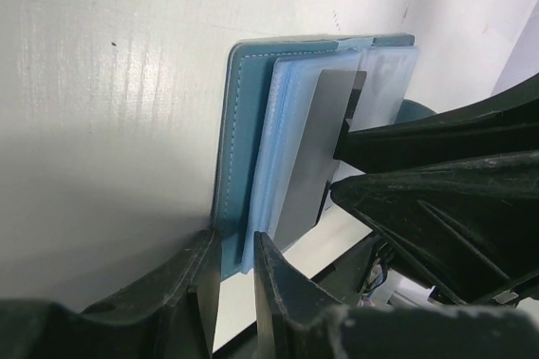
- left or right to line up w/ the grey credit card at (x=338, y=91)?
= right
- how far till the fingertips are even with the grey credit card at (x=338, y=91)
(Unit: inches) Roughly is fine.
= 2
